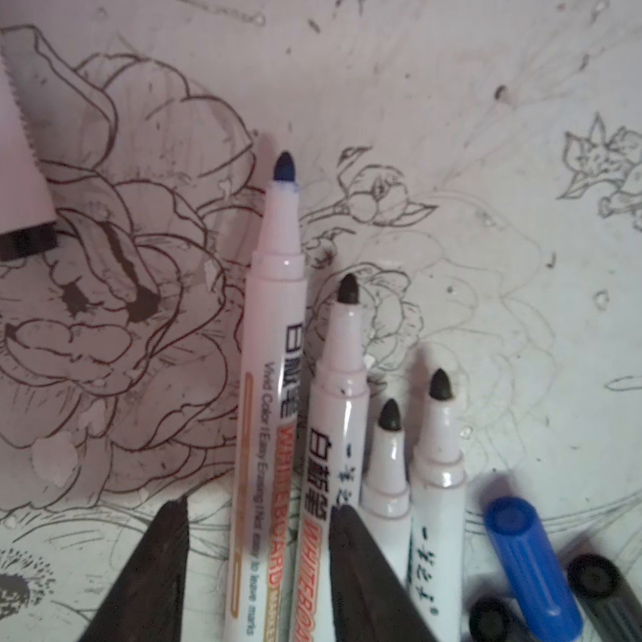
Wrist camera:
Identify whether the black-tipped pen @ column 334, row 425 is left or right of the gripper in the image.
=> Right.
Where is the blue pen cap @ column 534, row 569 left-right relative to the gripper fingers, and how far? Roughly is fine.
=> 7cm right.
